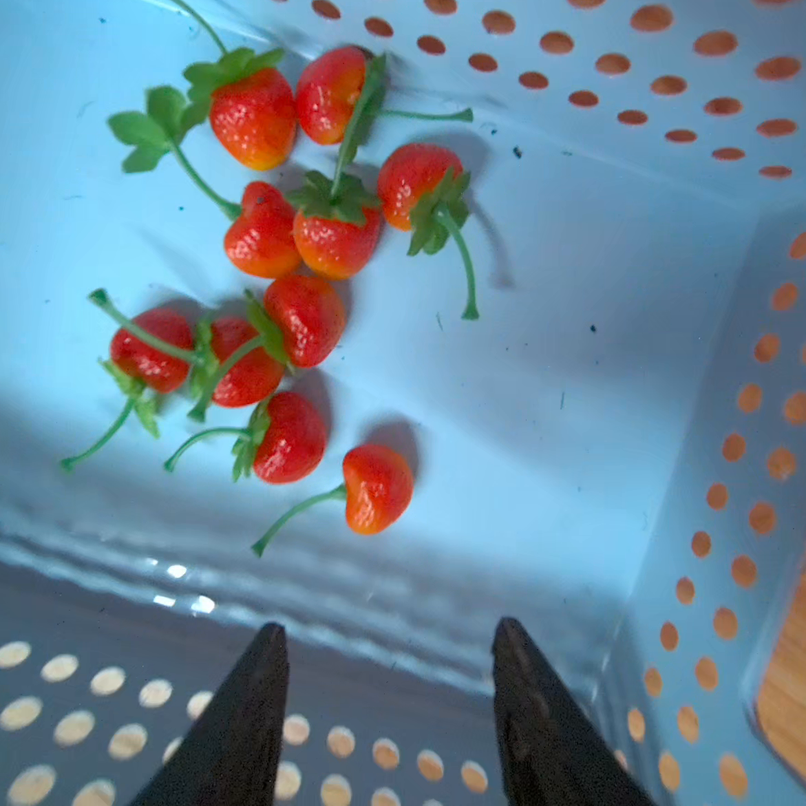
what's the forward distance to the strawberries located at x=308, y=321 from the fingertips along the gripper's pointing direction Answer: 71 millimetres
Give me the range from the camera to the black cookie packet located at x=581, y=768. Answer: I can't answer that: there isn't a black cookie packet in the photo.
